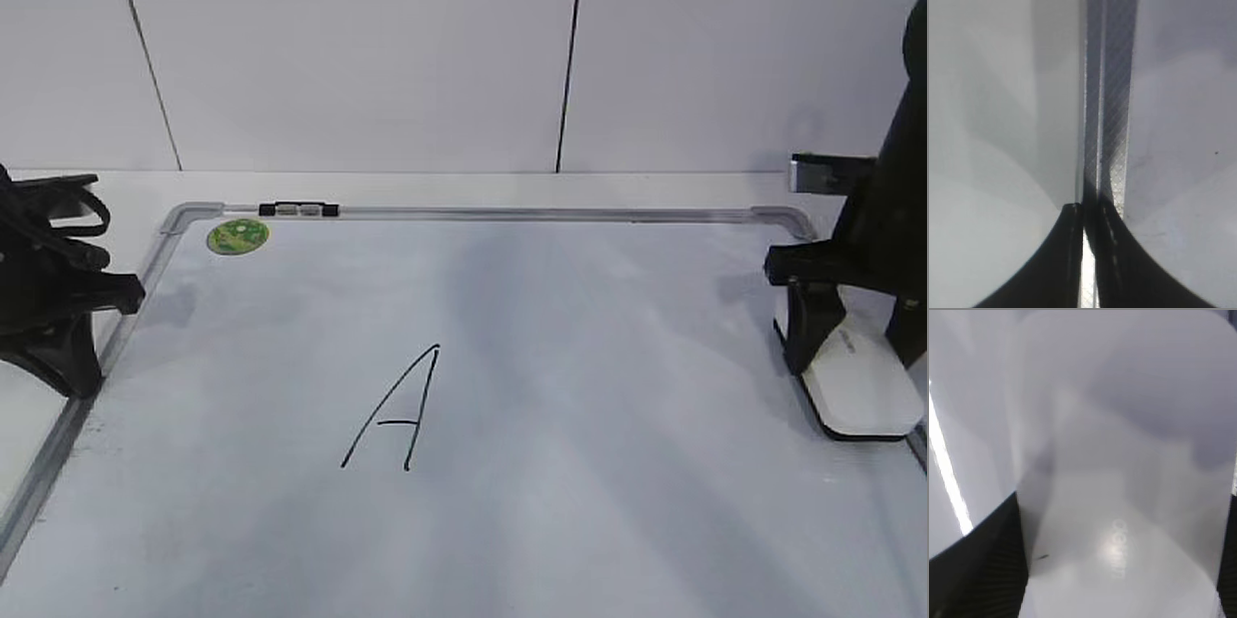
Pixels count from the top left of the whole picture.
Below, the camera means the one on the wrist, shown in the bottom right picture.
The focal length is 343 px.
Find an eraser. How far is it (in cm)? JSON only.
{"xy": [1125, 456], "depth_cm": 9.2}
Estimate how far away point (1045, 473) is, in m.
0.095
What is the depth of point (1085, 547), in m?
0.102
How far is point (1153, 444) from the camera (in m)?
0.091
